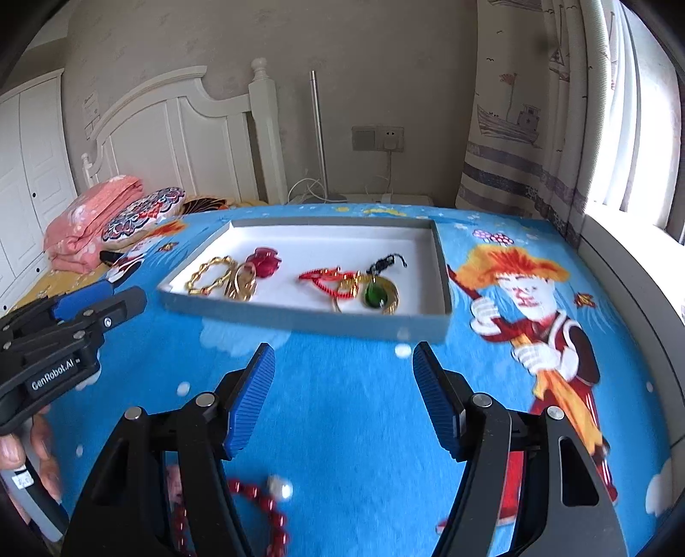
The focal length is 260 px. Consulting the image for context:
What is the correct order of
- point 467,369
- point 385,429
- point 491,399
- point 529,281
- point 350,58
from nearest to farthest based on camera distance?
point 491,399 < point 385,429 < point 467,369 < point 529,281 < point 350,58

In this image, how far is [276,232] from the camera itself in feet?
1.192

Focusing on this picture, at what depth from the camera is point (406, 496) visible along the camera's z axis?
0.114 m

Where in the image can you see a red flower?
(265, 263)

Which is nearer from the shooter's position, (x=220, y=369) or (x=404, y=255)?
(x=220, y=369)

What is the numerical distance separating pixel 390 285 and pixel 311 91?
756mm

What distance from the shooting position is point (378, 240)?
338 mm

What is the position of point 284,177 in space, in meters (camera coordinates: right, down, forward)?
(-0.227, -0.403, 0.931)

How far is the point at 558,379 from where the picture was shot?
153mm

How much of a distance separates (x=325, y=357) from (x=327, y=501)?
112 mm

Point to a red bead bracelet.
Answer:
[261,505]

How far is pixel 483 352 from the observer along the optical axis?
7.46 inches

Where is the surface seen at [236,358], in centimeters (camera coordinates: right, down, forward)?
(-9.1, 6.4, 20.5)

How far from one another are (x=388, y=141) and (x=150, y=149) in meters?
1.103

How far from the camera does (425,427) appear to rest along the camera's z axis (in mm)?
149

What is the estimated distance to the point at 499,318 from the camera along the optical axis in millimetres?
216

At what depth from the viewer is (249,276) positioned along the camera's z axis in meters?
0.271

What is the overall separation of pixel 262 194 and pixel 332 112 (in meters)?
0.425

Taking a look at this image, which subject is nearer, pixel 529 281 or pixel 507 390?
pixel 507 390

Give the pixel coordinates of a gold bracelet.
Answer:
(209,274)
